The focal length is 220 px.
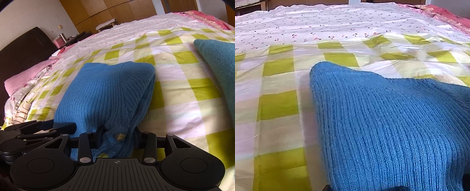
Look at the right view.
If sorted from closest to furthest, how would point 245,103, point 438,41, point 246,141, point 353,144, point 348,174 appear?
point 348,174 → point 353,144 → point 246,141 → point 245,103 → point 438,41

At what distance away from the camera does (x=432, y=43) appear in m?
0.531

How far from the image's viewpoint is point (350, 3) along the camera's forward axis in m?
2.568

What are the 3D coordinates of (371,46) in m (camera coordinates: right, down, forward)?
(0.042, -0.115, 0.499)

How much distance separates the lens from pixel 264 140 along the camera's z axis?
22.5 centimetres

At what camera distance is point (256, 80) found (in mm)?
337

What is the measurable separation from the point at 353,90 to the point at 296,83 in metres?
0.137

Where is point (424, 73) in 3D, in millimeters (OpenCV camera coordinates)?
(122, -40, 361)

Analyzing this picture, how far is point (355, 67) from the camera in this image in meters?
0.381

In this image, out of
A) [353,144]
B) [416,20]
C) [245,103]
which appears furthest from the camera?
[416,20]

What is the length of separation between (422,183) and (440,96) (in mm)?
114

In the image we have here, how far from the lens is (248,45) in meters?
0.529

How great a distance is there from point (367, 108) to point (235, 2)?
199.3cm

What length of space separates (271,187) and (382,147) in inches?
4.17

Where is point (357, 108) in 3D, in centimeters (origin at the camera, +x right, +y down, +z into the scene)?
(0.4, 1.2, 19.4)

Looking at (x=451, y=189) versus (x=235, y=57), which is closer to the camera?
(x=451, y=189)

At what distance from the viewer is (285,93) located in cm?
30.2

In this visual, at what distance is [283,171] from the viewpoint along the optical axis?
0.191 m

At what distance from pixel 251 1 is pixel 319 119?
1.905 metres

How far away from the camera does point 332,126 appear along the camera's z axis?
0.583ft

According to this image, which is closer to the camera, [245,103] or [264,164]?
[264,164]

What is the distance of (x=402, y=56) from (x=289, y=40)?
28.1 centimetres

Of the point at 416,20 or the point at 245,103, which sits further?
the point at 416,20
